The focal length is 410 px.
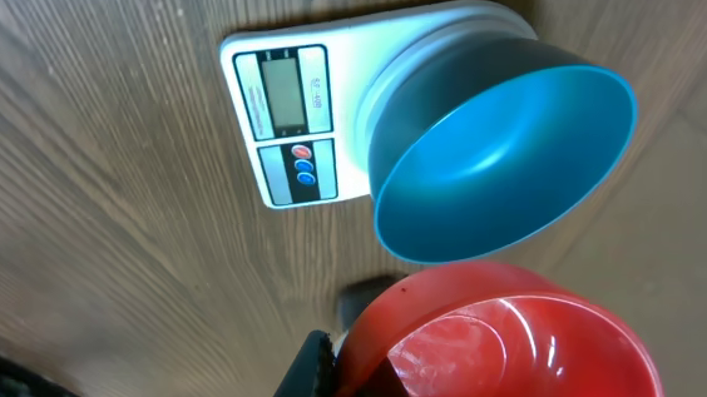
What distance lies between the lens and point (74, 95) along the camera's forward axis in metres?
0.24

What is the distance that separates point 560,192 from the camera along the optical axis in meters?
0.30

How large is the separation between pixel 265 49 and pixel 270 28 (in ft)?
0.06

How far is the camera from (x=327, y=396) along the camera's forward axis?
0.232 feet

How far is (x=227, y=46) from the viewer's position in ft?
0.76

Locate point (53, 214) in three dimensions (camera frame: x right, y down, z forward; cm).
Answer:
(-22.6, 1.2, 30.1)

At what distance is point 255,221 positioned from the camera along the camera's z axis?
0.37 metres

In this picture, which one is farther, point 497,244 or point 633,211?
point 633,211

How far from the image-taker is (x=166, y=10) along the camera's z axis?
222 mm

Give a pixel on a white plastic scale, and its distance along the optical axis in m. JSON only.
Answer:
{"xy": [292, 115], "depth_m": 0.273}

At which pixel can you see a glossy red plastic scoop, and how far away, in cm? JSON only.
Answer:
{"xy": [513, 352], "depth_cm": 10.0}

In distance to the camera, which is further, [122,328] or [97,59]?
[122,328]

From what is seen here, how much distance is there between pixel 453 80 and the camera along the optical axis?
20.9 cm

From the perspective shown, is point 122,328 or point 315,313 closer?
point 122,328

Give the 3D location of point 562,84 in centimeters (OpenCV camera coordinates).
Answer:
(13.1, -7.2, 25.7)

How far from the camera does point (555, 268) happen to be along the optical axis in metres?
0.66

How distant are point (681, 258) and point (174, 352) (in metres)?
0.62

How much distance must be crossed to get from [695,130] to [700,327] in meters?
0.22

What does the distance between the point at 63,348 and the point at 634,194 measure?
0.69 m
